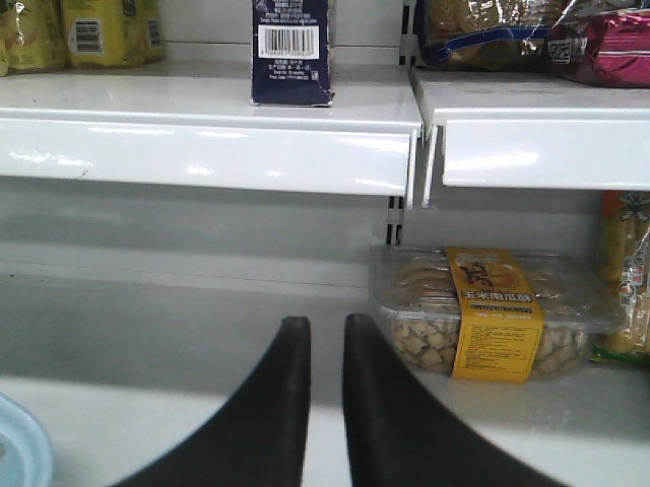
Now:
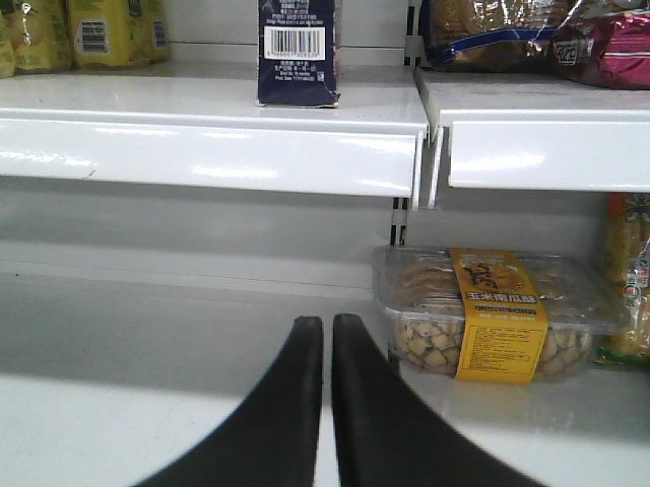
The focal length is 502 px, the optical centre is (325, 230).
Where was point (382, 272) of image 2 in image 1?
[378, 271]
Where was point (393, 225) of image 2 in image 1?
[389, 225]
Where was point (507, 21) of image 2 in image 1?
[501, 20]
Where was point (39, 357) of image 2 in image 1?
[34, 358]
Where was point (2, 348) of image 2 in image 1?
out of view
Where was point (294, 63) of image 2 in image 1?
[287, 62]
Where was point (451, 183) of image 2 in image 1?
[445, 181]
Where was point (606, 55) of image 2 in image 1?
[600, 53]
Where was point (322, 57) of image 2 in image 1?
[316, 56]
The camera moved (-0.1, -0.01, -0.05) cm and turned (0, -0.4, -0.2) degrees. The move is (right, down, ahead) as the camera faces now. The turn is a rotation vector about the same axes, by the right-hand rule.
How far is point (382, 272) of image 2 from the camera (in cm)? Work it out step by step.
Match in image 1: (378, 271)
Lens distortion: small
Corrected for the turn = (378, 271) rotated by (0, 0.4, 0.2) degrees = (381, 271)
Disparity in x = 381 - 382 = -1 px, too small to triangulate
Depth by eye ~ 55.9 cm
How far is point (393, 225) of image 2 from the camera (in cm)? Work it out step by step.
Match in image 1: (389, 225)
Lens distortion: small
Corrected for the turn = (389, 225) rotated by (0, 0.4, 0.2) degrees = (393, 225)
Disparity in x = 393 - 393 = 0 px, too small to triangulate
Depth by eye ~ 62.4 cm
